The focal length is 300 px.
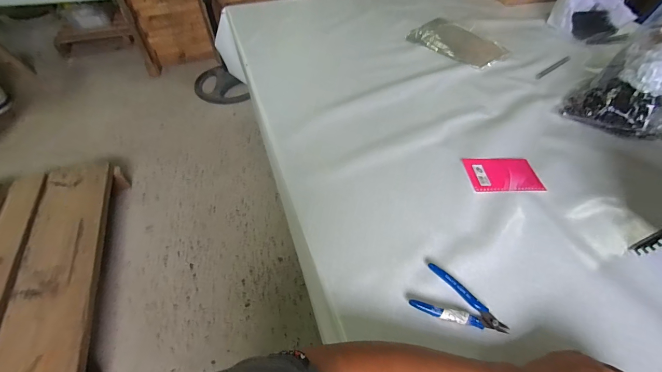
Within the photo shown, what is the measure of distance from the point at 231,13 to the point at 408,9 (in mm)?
613

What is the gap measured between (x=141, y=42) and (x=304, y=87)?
2.055 m

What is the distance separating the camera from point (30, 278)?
1.093 m

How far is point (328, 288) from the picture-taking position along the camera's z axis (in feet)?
1.397

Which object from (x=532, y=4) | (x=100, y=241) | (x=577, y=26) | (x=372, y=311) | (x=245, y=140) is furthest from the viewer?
(x=245, y=140)

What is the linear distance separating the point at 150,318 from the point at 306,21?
1232mm

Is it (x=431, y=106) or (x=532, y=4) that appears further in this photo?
(x=532, y=4)

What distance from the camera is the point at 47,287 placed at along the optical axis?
1088 mm

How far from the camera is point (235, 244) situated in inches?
54.73

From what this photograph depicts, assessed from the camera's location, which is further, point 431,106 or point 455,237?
point 431,106

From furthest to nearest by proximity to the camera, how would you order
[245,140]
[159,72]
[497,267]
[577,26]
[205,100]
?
[159,72] > [205,100] > [245,140] > [577,26] > [497,267]

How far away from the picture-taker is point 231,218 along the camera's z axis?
148.6 centimetres

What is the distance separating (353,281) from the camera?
16.90 inches

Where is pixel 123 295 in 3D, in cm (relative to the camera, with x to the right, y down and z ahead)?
(-83.9, 44.3, 122.3)

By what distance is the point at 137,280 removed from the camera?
126.7 cm

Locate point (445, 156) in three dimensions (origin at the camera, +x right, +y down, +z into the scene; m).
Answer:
(0.224, -0.058, 0.590)

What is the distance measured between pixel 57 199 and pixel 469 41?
5.690 ft

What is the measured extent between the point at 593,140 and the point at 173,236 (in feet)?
5.044

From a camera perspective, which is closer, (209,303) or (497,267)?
(497,267)

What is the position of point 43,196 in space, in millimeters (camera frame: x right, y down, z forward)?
(-1273, 45, 1342)

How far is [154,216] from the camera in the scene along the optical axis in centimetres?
147.1

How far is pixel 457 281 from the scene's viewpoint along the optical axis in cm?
41.8

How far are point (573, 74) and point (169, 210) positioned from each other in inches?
65.03
